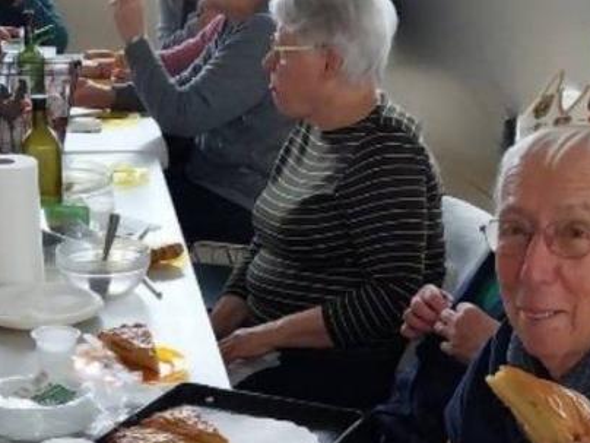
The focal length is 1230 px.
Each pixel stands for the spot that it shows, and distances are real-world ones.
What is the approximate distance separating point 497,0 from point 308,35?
136 inches

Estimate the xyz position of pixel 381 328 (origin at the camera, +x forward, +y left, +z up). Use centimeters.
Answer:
(223, -16, -19)

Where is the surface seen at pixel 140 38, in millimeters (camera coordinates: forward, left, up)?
(3244, 409, 486)

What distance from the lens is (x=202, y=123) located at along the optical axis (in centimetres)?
315

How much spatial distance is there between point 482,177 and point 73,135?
268 cm

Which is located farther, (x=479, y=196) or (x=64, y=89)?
(x=479, y=196)

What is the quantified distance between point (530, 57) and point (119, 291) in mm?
4050

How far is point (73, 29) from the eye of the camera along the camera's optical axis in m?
5.77

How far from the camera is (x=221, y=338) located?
250 cm

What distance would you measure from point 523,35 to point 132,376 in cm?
438

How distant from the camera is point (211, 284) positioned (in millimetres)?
2975

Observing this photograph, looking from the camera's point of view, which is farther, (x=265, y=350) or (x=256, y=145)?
(x=256, y=145)

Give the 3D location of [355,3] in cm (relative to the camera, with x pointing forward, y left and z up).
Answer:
(237, -12, 42)

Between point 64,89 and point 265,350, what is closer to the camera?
point 265,350

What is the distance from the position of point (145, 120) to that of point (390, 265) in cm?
146

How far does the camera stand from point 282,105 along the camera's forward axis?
95.8 inches

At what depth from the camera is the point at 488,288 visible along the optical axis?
74.9 inches

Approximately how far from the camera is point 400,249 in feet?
7.21

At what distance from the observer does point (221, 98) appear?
3.12 meters

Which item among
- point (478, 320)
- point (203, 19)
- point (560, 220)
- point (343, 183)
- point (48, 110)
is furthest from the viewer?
point (203, 19)

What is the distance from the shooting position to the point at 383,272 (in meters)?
2.21

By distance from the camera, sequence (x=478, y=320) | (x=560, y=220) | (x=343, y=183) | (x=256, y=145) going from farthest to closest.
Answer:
(x=256, y=145) → (x=343, y=183) → (x=478, y=320) → (x=560, y=220)

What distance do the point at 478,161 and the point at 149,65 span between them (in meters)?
2.76
